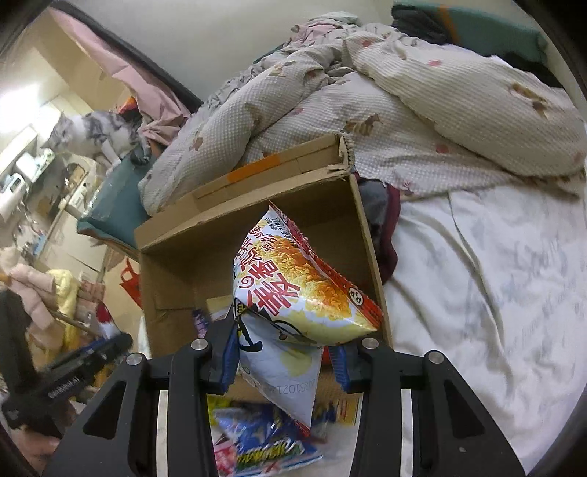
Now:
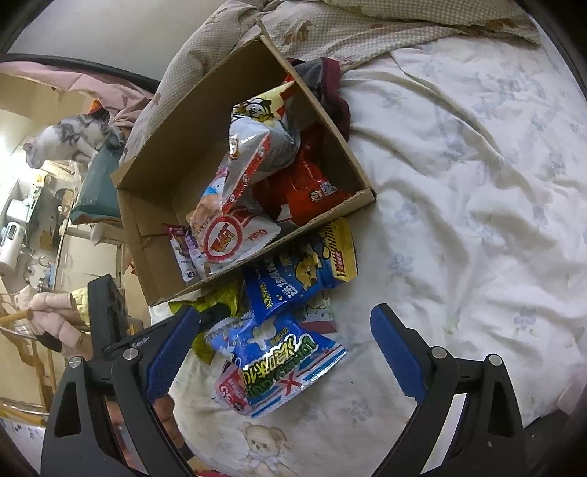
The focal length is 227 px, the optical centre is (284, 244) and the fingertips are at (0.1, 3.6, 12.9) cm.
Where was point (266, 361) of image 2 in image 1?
[261, 452]
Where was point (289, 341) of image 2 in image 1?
[284, 443]
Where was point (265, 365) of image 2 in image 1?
[259, 454]
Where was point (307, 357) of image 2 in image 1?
[292, 456]
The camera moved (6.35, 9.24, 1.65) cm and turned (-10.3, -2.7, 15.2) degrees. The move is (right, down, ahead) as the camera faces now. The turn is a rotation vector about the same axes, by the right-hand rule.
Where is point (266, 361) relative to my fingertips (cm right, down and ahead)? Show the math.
In image 1: (261, 452)
Lens distortion: too large to triangulate
Depth by eye ≈ 18.0 cm
Right of the camera ≈ -1.6 cm
Down from the camera ≈ 10.4 cm
Offset = (right, down, depth) - fingertips = (-1.6, 10.4, 18.0) - (0.1, 3.6, 12.9) = (-1.7, 6.8, 5.1) cm
Between the fingers? no
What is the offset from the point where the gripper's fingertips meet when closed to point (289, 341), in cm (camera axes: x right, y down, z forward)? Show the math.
In image 1: (284, 443)
Lens distortion: too large to triangulate
Depth by eye ≈ 18.6 cm
Right of the camera ≈ 0.4 cm
Down from the camera ≈ 8.5 cm
Offset = (right, down, depth) - fingertips = (0.4, 8.5, 18.6) - (0.1, 3.6, 12.9) = (0.3, 4.9, 5.7) cm
Between the fingers? no
